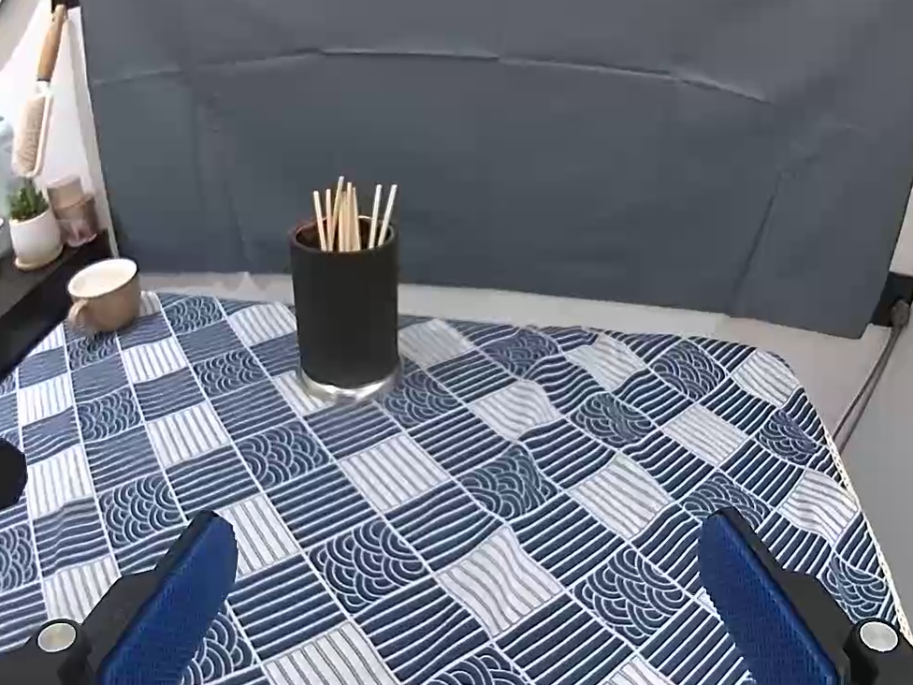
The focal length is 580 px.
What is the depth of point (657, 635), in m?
0.371
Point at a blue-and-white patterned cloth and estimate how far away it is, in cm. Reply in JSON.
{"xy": [469, 663], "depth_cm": 35.0}
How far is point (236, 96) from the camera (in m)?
0.641
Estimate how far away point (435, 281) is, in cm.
76.8
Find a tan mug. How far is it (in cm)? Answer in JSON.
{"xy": [105, 291], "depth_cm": 61.5}
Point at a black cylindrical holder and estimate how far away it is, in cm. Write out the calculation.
Pixel: (344, 291)
Opposite edges: (295, 309), (397, 308)
Size in pixels = √((397 − 295)² + (309 − 308)²) = 102 px
Physical size ≈ 10.0 cm
Distance from the camera = focal length × physical size / size in pixels = 580 × 10.0 / 102 = 56.9 cm
